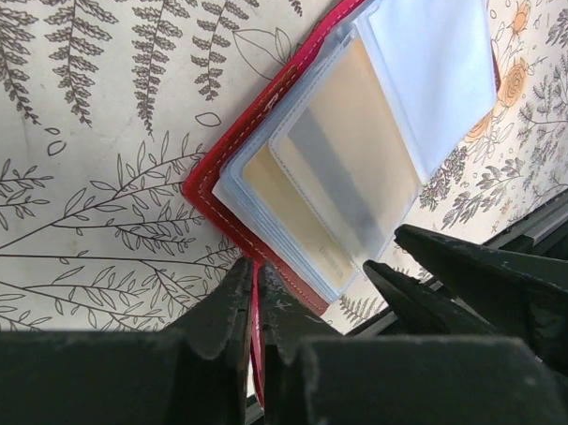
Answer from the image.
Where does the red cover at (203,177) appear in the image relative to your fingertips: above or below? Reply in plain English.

In the image, the red cover at (203,177) is above the fingertips.

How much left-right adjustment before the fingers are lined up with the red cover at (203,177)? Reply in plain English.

It comes to 0.6 in left.

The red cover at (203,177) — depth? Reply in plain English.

About 5.2 in from the camera.

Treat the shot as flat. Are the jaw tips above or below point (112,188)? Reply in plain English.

In the shot, the jaw tips are below point (112,188).

